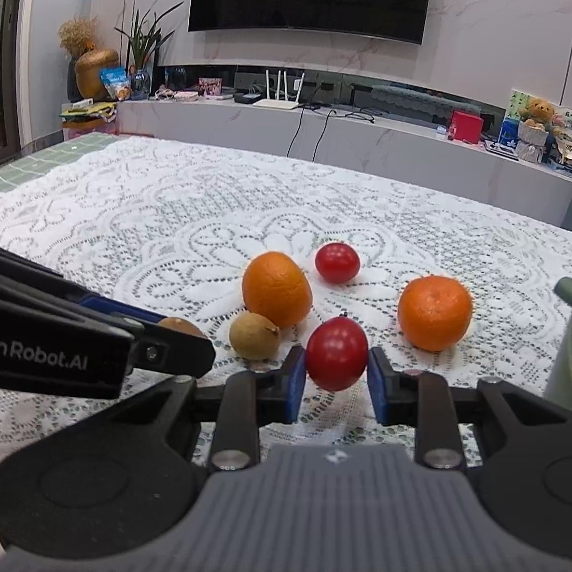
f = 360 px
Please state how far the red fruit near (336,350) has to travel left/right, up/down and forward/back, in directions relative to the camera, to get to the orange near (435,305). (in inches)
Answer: Right: 2.2 inches; up: 0.4 inches; forward: 2.5 inches.
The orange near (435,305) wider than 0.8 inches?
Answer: Yes.
